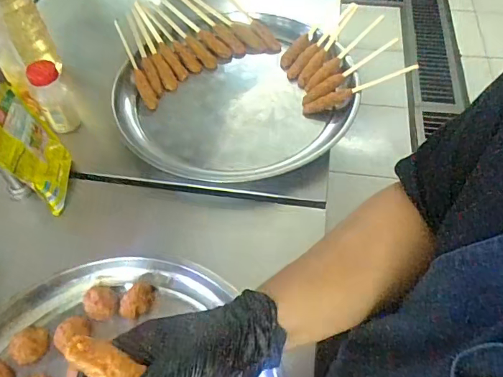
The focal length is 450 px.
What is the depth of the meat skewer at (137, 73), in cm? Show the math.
Edge pixels: (113, 22), (156, 108)
Physical span: about 18.1 cm
Span in pixels = sqrt((156 - 113)^2 + (108 - 22)^2) = 96 px
Depth = focal length * physical span / span in pixels = 450 * 18.1 / 96 = 84.8 cm
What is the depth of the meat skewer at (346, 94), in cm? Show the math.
Edge pixels: (312, 114), (414, 64)
Physical span: about 19.9 cm
Span in pixels = sqrt((414 - 312)^2 + (114 - 64)^2) = 114 px
Depth = focal length * physical span / span in pixels = 450 * 19.9 / 114 = 78.6 cm
